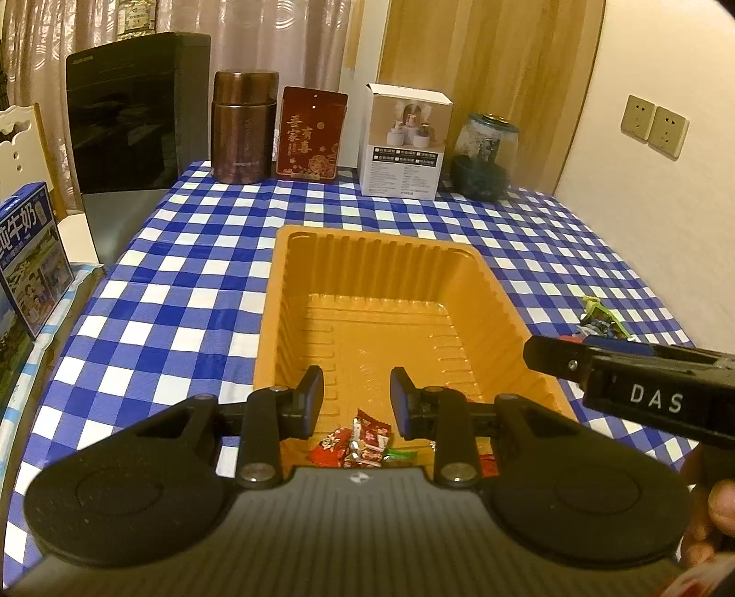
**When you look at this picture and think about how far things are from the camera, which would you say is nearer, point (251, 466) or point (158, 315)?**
Point (251, 466).

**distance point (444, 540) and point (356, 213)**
~502 mm.

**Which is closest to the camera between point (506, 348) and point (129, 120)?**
Point (506, 348).

